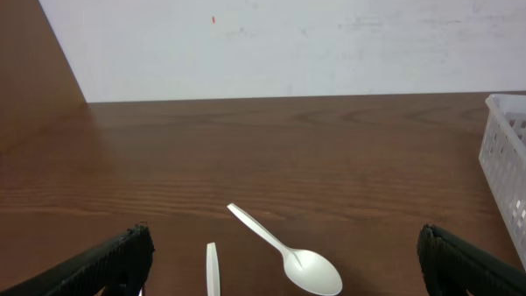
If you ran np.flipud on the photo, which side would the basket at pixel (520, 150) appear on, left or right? right
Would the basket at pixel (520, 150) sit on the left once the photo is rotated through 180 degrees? yes
